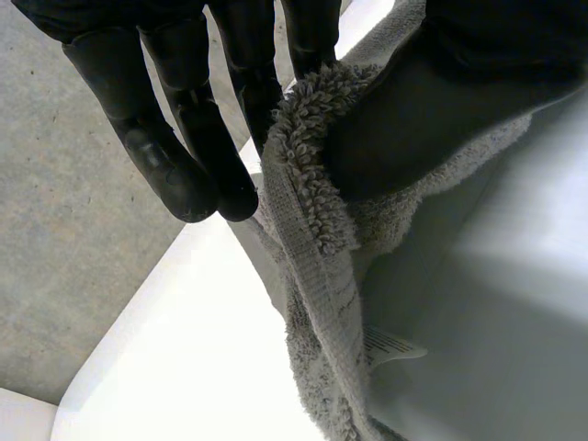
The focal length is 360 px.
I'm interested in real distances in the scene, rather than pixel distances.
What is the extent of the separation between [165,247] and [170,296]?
19.6 centimetres

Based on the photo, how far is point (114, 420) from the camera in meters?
0.366

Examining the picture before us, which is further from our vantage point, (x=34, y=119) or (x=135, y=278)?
(x=135, y=278)

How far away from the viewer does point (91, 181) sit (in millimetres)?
579

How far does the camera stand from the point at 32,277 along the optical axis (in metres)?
0.564

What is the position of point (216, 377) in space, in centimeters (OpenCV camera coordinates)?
(-5.9, 11.6, 27.1)

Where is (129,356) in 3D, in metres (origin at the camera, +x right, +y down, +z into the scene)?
(-0.208, 0.168, 0.450)

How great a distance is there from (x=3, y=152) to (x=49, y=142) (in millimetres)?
59

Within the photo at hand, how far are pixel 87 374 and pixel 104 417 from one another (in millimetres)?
200

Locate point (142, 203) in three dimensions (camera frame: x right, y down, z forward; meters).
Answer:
(-0.262, -0.035, 0.620)

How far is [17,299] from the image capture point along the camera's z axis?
55.9 cm

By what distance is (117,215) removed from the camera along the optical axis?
0.604 metres

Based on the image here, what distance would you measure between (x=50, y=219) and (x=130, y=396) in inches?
13.52

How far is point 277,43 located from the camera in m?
0.682

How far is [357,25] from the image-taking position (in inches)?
23.26

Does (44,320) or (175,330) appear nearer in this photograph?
(175,330)

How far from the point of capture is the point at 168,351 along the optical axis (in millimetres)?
364

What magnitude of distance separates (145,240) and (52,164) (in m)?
0.182

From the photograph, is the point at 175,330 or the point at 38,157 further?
the point at 38,157

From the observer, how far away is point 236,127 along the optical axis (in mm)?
673

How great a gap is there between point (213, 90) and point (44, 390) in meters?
0.585
